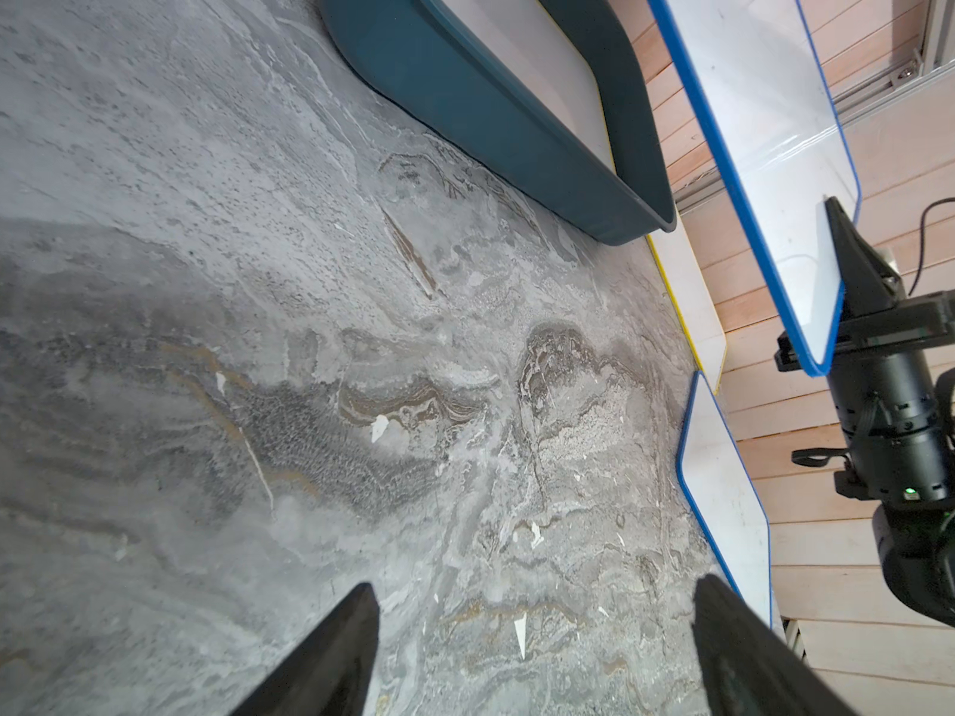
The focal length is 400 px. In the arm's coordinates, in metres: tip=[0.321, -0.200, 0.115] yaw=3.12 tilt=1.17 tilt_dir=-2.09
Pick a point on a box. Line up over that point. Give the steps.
Box: at (501, 124)
Going straight down, the gripper lands at: (340, 590)
Gap right in the image: about 0.023 m
Gap up in the image: about 0.242 m
Image right, in the arm's axes = (cos(yaw), sin(yaw)) = (cos(3.12), sin(3.12)) = (-1.000, 0.022)
Image up, in the arm's axes = (-sin(yaw), cos(yaw)) = (-0.022, -1.000)
Move = gap right * image right + gap up * image up = 0.023 * (-1.000, 0.022) + 0.242 * (-0.022, -1.000) = (-0.028, -0.241) m
New position = tip + move = (0.321, -0.200) + (-0.028, -0.241) = (0.293, -0.441) m
Length of the move = sqrt((-0.028)^2 + (-0.241)^2) = 0.243 m
Lined up before moving (within 0.02 m)? 0.243 >= 0.02, so no
